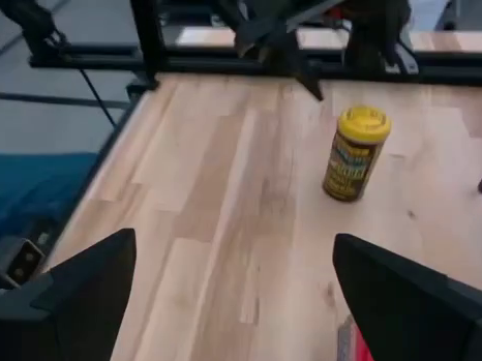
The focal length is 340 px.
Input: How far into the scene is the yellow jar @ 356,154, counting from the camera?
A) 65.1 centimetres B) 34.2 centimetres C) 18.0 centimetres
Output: B)
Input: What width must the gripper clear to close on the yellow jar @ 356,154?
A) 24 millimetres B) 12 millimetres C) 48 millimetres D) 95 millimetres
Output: C)
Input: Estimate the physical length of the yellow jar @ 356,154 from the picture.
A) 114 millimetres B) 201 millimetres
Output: A)
